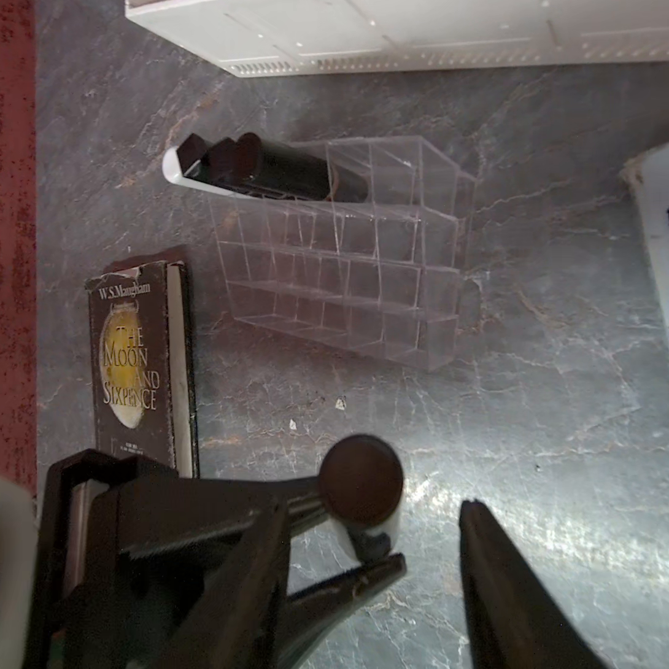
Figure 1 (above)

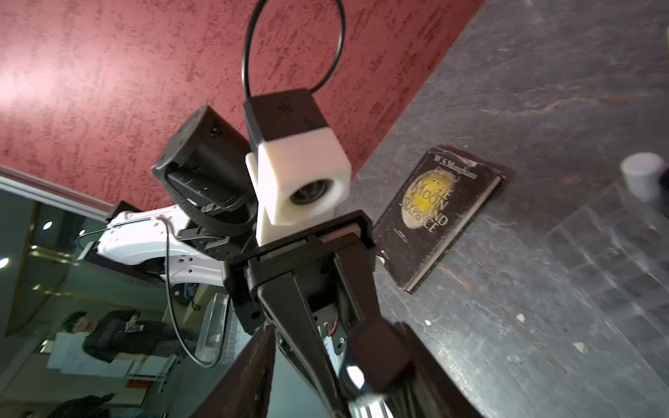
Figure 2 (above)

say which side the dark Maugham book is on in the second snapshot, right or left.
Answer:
Right
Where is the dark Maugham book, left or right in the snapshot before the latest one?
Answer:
Left
